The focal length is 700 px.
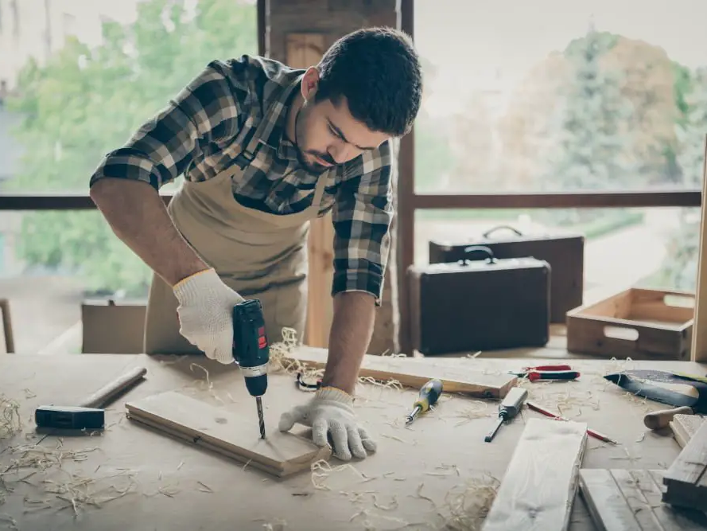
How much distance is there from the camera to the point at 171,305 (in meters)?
2.24

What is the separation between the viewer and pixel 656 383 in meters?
1.84

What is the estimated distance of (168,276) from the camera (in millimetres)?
1580

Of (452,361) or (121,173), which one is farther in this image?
(452,361)

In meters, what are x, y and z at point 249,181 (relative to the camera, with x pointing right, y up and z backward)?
(-0.30, 0.24, -2.01)

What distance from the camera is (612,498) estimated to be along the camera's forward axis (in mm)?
1201

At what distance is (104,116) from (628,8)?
2554mm

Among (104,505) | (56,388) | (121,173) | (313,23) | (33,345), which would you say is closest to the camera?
(104,505)

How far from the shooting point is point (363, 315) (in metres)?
1.85

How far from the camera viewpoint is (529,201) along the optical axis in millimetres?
3383

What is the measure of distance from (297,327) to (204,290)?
0.86 m

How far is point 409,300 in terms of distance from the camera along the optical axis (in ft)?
10.6

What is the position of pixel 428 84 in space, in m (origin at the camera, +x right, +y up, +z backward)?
(0.36, 0.87, -3.40)

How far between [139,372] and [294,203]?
643mm

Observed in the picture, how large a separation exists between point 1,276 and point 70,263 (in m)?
0.40

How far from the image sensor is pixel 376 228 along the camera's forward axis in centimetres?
188

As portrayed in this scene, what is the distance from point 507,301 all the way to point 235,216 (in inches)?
51.2

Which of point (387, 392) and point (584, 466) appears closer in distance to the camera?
point (584, 466)

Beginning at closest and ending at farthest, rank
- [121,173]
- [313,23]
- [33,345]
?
[121,173]
[313,23]
[33,345]

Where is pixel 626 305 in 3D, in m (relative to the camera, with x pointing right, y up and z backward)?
(1.22, -0.18, -3.16)

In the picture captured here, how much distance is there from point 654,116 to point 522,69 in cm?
66

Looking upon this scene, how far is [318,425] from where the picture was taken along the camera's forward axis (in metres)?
1.50

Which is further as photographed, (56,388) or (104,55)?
(104,55)
